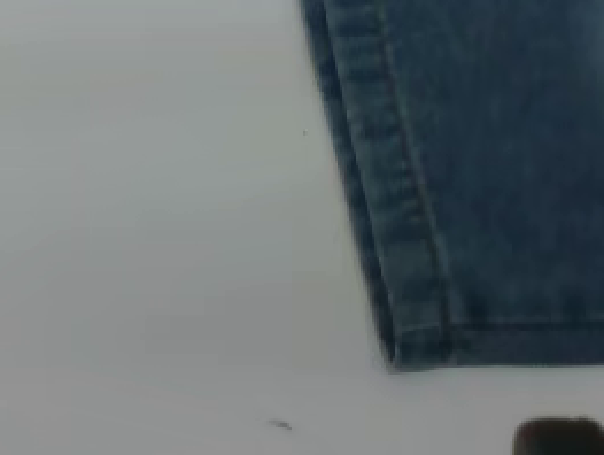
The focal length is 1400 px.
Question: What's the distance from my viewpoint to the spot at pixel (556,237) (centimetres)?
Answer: 44.1 centimetres.

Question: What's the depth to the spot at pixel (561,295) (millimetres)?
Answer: 432 millimetres.

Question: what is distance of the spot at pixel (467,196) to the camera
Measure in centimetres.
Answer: 44.9 centimetres.

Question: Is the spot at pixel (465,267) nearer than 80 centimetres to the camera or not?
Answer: Yes.

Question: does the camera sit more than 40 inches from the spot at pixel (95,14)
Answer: No.

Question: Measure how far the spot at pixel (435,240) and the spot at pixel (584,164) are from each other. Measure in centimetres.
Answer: 5.5 centimetres.

